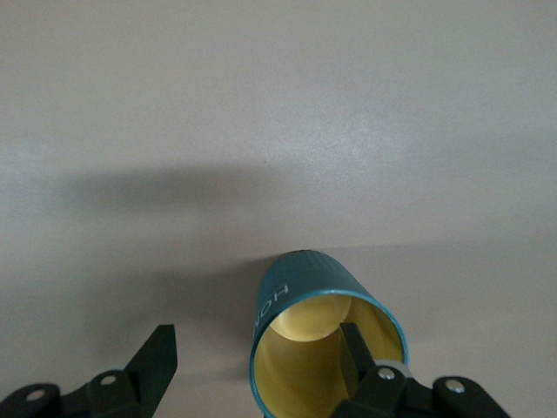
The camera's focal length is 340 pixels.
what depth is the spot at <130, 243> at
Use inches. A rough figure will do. About 10 in.
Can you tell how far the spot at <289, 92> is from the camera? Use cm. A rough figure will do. About 25 cm.
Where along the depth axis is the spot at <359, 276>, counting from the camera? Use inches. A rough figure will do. About 10 in.
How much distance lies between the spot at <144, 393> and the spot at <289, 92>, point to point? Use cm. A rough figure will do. About 20 cm.
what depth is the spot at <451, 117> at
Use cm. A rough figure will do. About 25 cm.
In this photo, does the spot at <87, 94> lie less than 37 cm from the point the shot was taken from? Yes.
